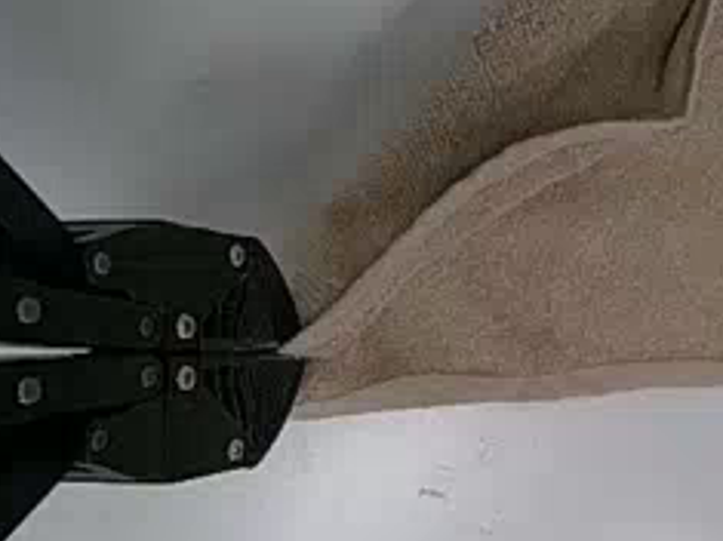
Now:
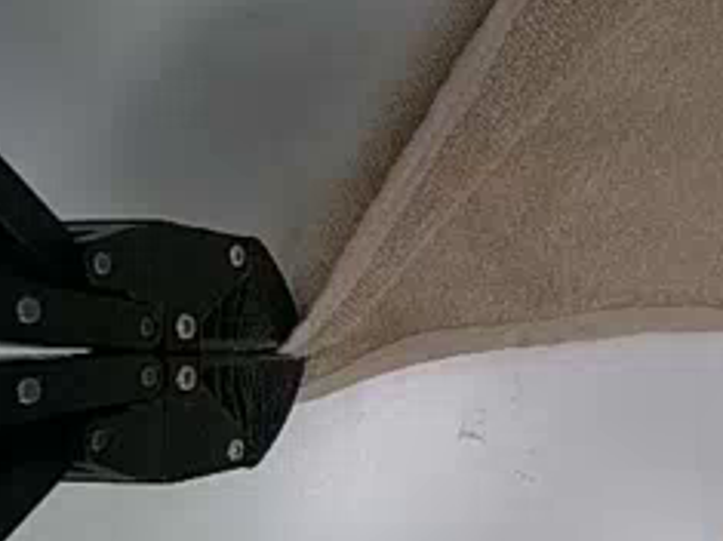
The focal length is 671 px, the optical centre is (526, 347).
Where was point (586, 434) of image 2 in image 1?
[562, 492]
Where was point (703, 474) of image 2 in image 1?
[688, 534]
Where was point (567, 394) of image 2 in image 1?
[543, 452]
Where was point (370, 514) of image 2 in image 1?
out of view
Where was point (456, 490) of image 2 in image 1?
out of view
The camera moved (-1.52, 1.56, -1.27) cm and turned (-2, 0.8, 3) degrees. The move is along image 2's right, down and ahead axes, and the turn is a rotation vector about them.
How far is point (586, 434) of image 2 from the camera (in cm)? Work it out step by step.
Same point in image 1: (562, 492)
Lens distortion: small
With the camera's turn undone = (562, 492) rotated by (2, -0.8, -3) degrees = (559, 466)
Shift in y = 466 - 434 = 32 px
Pixels from centre = 466 - 347 = 119 px
Depth = (focal length * move down - pixels from centre * move ahead) / shift = (671 * 1.56 - 119 * (-1.27)) / 32 = (1046.76 - (-151.13)) / 32 = 1197.89 / 32 = 37.4 cm
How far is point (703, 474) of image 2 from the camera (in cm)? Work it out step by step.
Same point in image 1: (688, 534)
Lens distortion: small
With the camera's turn undone = (688, 534) rotated by (2, -0.8, -3) degrees = (686, 500)
Shift in y = 500 - 474 = 26 px
Pixels from centre = 500 - 347 = 153 px
Depth = (focal length * move down - pixels from centre * move ahead) / shift = (671 * 1.56 - 153 * (-1.27)) / 26 = (1046.76 - (-194.31)) / 26 = 1241.07 / 26 = 47.7 cm
